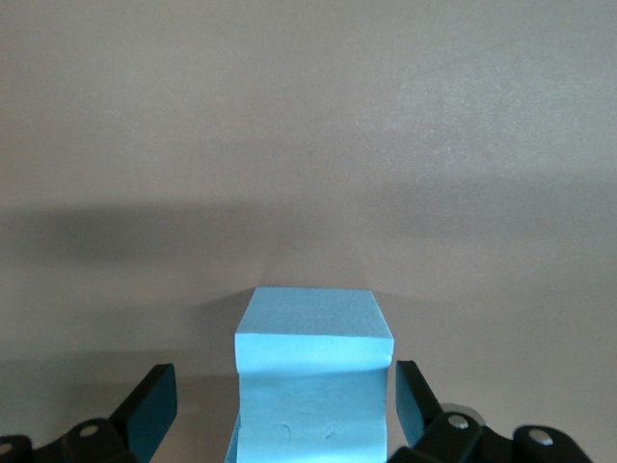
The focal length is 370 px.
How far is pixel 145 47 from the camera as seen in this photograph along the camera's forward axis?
17.8 centimetres

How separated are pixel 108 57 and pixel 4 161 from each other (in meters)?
0.075

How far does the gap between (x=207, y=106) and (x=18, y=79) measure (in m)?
0.093

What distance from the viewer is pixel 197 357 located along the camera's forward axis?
20.3cm

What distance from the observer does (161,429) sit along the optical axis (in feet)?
0.440

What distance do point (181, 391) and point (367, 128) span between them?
173mm

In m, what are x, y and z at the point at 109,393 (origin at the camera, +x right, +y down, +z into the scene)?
(-0.113, 0.090, 0.207)

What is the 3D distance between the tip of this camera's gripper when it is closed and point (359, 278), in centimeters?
6.0

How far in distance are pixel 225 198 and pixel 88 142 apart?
73 millimetres

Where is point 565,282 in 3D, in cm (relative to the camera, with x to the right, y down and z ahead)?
(13.4, 2.6, 19.4)

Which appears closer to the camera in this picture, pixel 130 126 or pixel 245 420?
pixel 245 420

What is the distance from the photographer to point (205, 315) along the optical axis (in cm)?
19.9

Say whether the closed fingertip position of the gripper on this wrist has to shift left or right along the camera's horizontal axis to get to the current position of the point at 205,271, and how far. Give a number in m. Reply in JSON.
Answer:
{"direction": "left", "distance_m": 0.044}

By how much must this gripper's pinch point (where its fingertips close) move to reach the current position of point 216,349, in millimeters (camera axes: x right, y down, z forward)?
(-40, 4, 38)

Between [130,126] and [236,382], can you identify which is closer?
[130,126]

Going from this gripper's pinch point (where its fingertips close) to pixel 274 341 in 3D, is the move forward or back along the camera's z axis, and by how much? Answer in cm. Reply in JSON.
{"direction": "back", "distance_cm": 2.5}

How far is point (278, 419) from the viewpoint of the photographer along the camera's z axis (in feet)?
0.473

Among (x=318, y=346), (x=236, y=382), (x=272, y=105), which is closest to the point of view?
(x=318, y=346)

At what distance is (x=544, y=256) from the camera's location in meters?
0.192

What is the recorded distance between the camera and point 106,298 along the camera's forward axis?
198 millimetres

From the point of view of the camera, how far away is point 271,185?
0.188 m

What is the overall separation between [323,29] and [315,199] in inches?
3.18

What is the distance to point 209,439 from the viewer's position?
0.692 feet

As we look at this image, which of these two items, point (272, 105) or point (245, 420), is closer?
point (245, 420)

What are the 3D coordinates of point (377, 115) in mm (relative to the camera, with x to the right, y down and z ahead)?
(33, -58, 182)

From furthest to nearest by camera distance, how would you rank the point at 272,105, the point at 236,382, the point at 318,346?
1. the point at 236,382
2. the point at 272,105
3. the point at 318,346

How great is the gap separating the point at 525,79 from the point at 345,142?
9.2 cm
